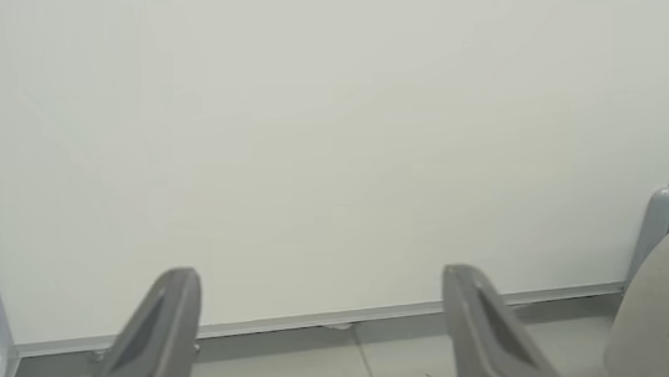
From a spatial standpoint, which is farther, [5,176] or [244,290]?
[244,290]

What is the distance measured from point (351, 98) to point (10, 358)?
499 millimetres

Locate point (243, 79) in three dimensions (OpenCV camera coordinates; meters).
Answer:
(-0.097, -0.115, 0.645)

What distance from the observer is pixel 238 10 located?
0.611 meters

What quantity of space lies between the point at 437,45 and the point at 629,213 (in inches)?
16.58

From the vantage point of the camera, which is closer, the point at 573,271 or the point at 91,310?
the point at 91,310

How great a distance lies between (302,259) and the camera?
77.3cm

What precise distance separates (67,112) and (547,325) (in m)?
0.733

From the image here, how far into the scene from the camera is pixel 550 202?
2.737 ft

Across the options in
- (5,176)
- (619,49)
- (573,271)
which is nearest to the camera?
(5,176)

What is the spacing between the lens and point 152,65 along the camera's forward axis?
61.4cm

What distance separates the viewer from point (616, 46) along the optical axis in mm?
748

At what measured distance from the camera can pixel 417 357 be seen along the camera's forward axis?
83.2 centimetres

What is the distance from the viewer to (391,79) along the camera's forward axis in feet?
2.263

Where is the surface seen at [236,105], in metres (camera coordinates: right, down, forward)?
(-0.106, -0.089, 0.655)

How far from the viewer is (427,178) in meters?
0.764

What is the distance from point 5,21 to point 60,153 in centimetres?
13.9

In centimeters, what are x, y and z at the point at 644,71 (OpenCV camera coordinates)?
(39.6, -14.9, 77.8)

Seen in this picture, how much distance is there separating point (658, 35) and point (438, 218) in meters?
0.355

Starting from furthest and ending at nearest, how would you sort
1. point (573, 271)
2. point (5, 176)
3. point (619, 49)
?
point (573, 271) → point (619, 49) → point (5, 176)

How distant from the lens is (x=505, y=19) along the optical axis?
0.693 metres

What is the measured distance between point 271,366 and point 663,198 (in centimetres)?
60.1
